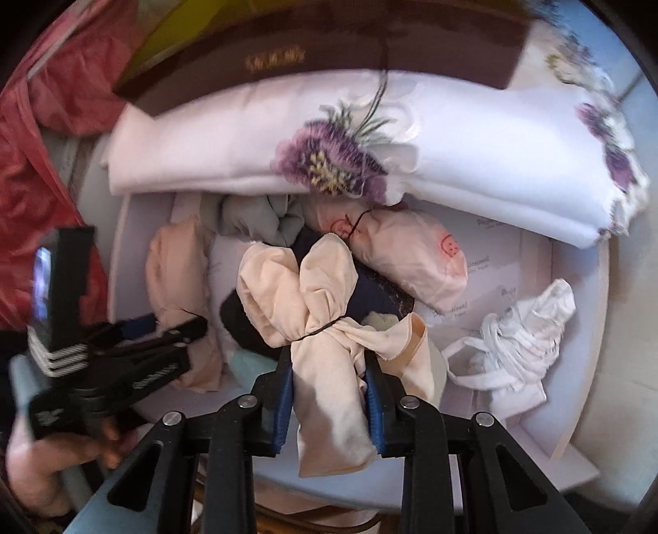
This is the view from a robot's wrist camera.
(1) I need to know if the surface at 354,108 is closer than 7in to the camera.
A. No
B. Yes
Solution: B.
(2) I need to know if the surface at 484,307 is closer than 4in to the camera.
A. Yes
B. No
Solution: B.
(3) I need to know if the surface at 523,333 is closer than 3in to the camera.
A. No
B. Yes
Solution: A.
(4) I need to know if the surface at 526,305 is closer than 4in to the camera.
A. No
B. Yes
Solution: A.
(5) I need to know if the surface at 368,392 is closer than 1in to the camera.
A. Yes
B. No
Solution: B.
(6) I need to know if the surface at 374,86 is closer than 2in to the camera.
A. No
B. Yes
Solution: A.
